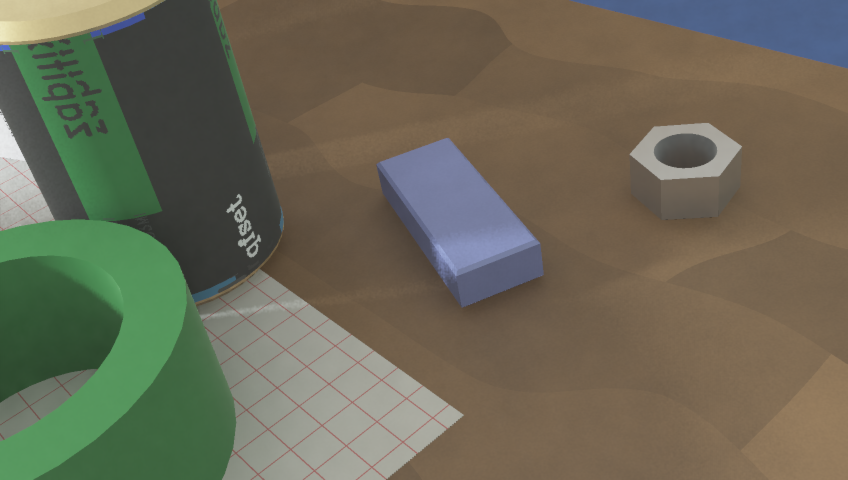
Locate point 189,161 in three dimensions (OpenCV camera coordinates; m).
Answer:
(-0.072, -0.024, 0.304)

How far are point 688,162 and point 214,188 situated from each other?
6.47 inches

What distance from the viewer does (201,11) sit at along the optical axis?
0.29 metres

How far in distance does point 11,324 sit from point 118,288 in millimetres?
51

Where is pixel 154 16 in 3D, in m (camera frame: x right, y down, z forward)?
(-0.076, -0.063, 0.278)

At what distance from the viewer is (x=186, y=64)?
0.29 m

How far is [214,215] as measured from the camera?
319 mm

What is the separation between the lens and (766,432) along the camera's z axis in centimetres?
26.0

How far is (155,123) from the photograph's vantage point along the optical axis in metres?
0.29

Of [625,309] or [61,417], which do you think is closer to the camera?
[61,417]

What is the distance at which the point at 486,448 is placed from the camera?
0.888 ft

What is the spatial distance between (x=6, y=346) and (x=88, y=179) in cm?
6.0

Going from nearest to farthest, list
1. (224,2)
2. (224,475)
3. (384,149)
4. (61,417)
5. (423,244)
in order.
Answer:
(61,417)
(224,475)
(423,244)
(384,149)
(224,2)

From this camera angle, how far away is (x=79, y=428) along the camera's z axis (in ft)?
0.77

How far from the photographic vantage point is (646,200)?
339 mm

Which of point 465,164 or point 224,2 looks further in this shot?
point 224,2

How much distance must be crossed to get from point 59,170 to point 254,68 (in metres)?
0.18
